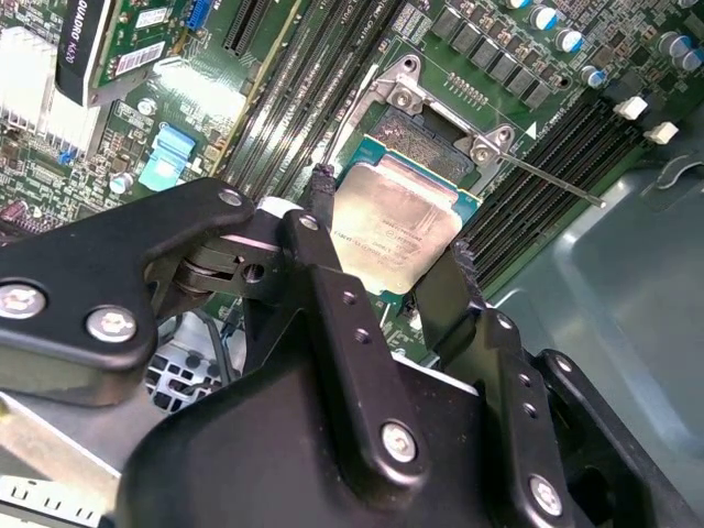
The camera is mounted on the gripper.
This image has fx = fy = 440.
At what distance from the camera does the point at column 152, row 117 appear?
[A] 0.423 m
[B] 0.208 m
B
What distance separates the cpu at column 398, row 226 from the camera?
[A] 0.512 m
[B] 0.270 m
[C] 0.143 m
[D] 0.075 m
C
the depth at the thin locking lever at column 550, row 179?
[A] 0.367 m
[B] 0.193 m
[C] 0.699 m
B
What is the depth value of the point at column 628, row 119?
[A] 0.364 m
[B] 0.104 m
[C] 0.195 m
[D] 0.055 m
C
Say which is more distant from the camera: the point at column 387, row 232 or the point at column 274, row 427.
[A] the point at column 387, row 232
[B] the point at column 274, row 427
A
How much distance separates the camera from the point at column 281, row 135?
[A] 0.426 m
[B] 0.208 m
B
